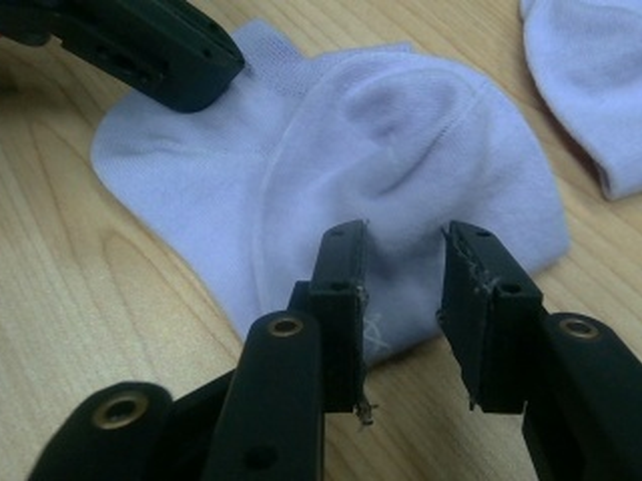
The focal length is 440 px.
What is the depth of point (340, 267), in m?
0.08
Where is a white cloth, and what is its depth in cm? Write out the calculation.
Pixel: (370, 135)
Edge pixels: (194, 268), (491, 84)
Size in the image = sqrt((491 - 194)**2 + (268 - 84)**2) = 349 px
True size ~ 8.7 cm
Distance = focal length * true size / size in the image = 440 * 8.7 / 349 = 11.0 cm
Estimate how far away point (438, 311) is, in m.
0.09
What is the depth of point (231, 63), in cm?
12.0
